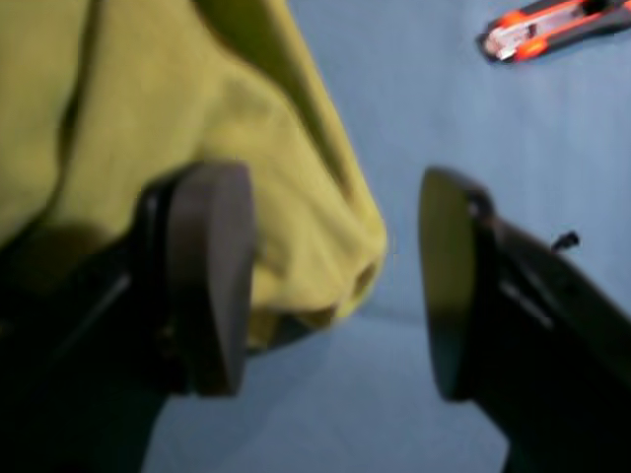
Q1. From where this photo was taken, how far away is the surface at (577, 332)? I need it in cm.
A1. 6.6 centimeters.

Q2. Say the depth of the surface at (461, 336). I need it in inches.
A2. 3.5 inches.

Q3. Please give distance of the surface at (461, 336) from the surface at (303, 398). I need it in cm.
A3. 17.4 centimeters.

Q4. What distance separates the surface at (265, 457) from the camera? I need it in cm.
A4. 23.9 centimeters.

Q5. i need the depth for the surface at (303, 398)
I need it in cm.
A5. 25.1 centimeters.

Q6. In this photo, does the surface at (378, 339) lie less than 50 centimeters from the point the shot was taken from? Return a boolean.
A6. True

